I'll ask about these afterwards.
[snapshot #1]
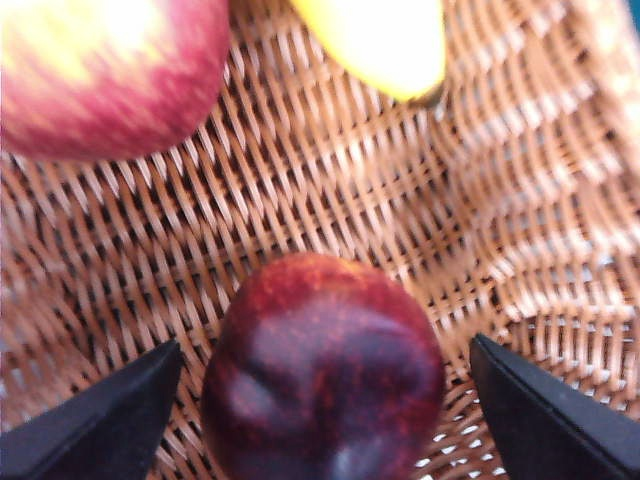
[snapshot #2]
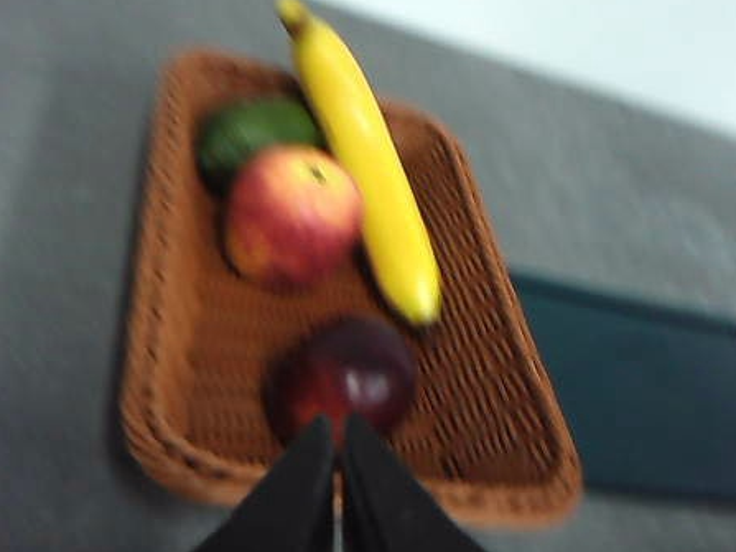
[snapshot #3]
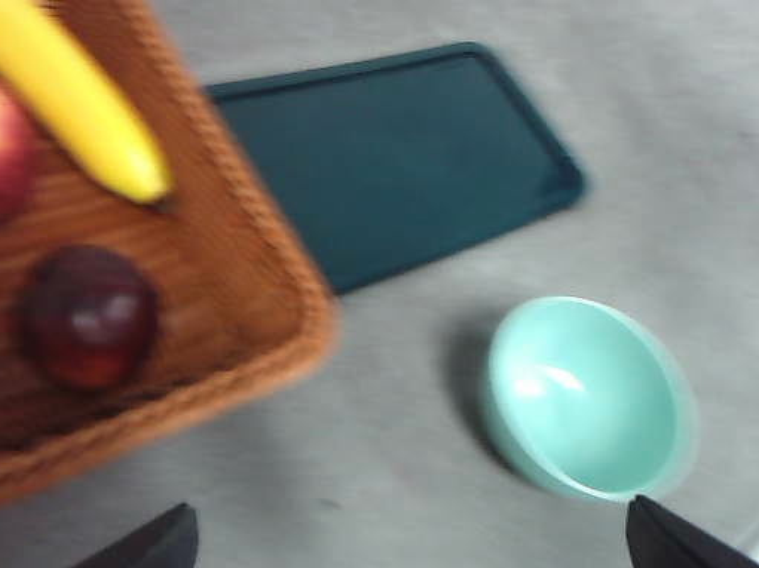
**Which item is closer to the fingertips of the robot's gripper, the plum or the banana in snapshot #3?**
plum

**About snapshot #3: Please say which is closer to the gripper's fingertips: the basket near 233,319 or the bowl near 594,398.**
basket

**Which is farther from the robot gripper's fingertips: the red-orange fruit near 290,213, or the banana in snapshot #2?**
banana

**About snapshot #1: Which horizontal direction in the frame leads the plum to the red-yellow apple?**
left

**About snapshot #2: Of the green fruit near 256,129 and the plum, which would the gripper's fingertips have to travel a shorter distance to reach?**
plum

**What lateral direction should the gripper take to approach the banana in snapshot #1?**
right

